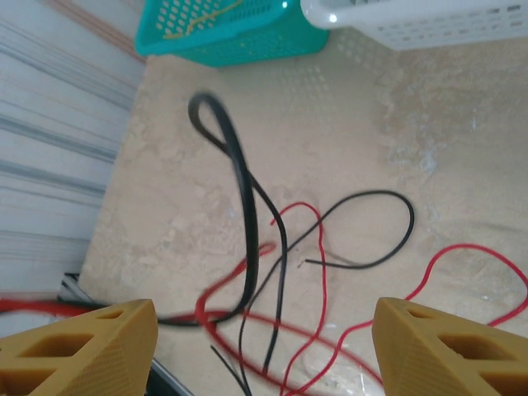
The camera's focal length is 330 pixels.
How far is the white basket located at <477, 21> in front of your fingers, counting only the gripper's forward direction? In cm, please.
Roughly 18.4 centimeters ahead of the tips.
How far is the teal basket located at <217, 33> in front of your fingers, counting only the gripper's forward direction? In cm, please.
Roughly 28.1 centimeters ahead of the tips.
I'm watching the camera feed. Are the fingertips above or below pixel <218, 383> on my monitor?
The fingertips appear above pixel <218, 383> in the image.
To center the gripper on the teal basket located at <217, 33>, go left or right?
Left, I think.
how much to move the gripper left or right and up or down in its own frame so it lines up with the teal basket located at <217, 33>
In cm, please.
It's 4.7 centimeters left and 7.2 centimeters up.
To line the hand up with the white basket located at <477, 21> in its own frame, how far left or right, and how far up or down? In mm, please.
Shift 144 millimeters right and 80 millimeters up.
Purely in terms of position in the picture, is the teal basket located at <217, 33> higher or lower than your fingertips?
The teal basket located at <217, 33> is higher in the picture.
